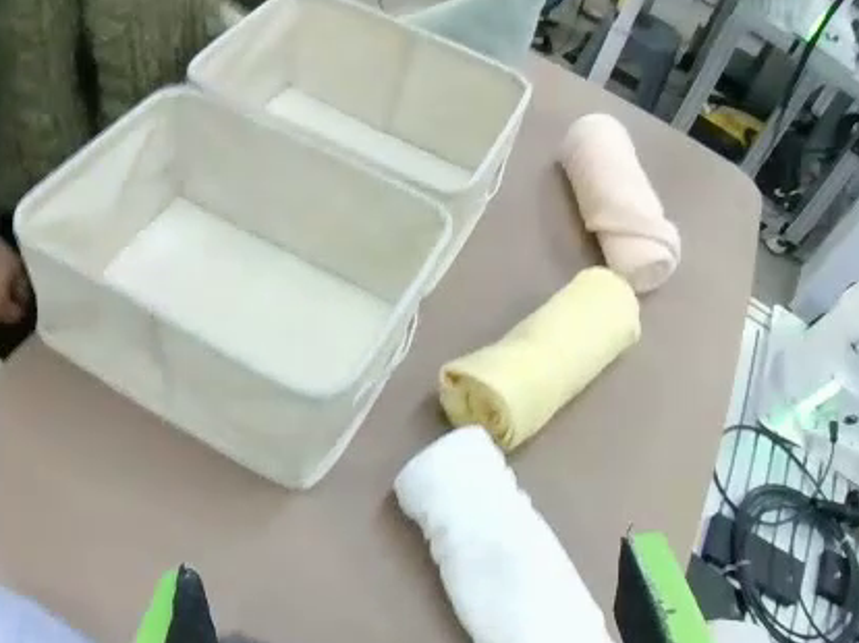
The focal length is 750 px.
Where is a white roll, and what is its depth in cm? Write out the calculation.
Position in the image: (503, 565)
Opposite edges: (449, 602), (557, 537)
Apparent span = sqrt((557 - 449)**2 + (602 - 537)**2) = 126 px
Physical span ~ 9.1 cm
Distance = focal length * physical span / apparent span = 750 * 9.1 / 126 = 54.2 cm
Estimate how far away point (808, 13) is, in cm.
199.2
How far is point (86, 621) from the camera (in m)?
0.497
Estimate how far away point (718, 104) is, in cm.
233.5
